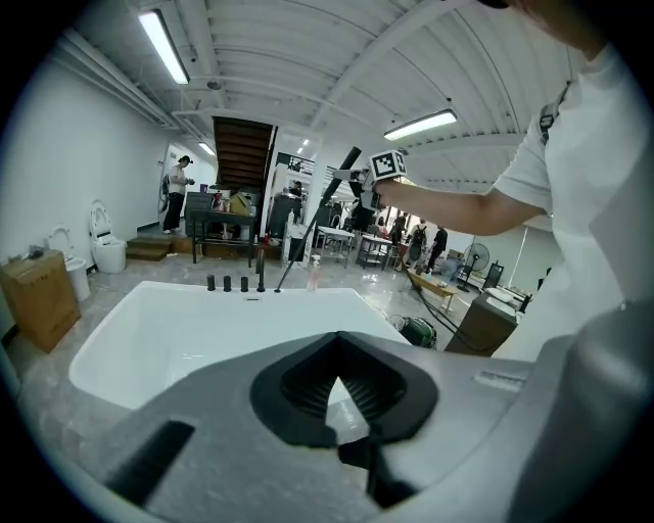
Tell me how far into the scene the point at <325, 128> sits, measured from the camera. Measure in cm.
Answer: 258.9
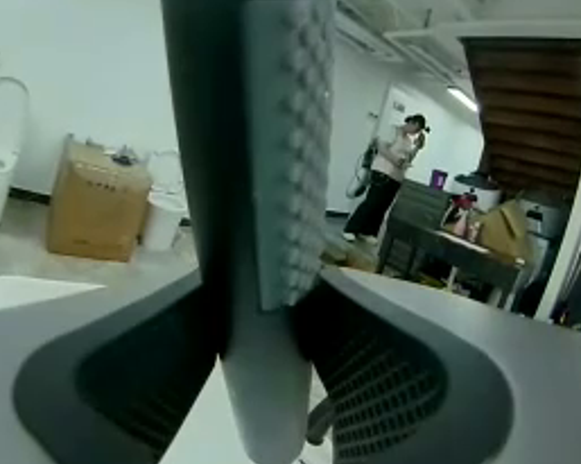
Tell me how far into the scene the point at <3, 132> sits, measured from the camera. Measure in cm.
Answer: 197.3
